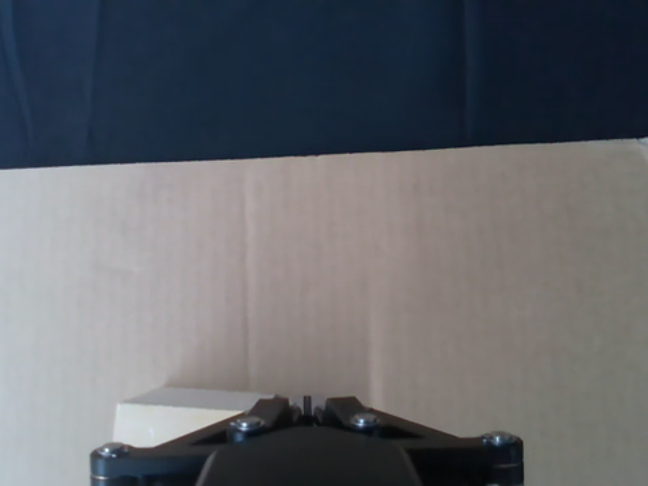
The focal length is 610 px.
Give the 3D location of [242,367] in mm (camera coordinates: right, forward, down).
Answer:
(-40, 300, 61)

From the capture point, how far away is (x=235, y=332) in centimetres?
30.2

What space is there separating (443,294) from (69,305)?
18.7 centimetres

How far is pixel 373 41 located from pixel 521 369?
7.23 inches

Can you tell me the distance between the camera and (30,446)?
297 mm

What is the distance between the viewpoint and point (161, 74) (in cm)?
32.6

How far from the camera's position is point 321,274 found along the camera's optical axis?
1.001 ft

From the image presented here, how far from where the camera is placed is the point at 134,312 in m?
0.30

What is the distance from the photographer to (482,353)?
0.30 m

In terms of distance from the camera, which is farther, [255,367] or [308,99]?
[308,99]

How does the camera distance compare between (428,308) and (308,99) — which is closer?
(428,308)

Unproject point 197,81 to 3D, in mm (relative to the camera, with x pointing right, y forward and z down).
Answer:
(-67, 324, -86)

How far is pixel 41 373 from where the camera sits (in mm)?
302

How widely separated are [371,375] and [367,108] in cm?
13.7

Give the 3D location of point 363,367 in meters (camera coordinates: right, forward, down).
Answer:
(0.019, 0.298, 0.061)

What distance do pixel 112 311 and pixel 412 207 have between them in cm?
15.9

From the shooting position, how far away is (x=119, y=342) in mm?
303

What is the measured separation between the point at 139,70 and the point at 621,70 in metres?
0.25

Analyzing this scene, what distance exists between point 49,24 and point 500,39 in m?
0.24

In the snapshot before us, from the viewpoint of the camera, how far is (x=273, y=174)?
31.4 centimetres
